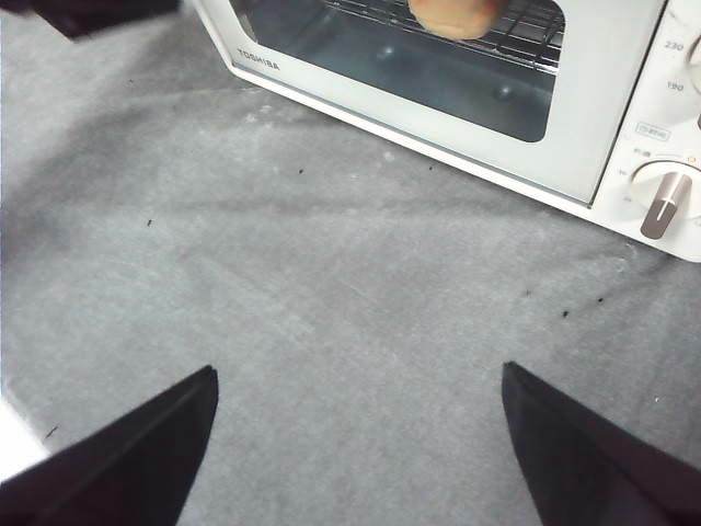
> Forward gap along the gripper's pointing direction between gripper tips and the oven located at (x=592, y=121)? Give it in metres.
0.134
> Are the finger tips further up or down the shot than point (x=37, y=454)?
up
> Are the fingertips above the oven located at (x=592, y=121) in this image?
no
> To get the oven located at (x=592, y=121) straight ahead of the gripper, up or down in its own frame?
up
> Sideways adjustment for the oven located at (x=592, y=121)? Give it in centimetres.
10.7 to the right
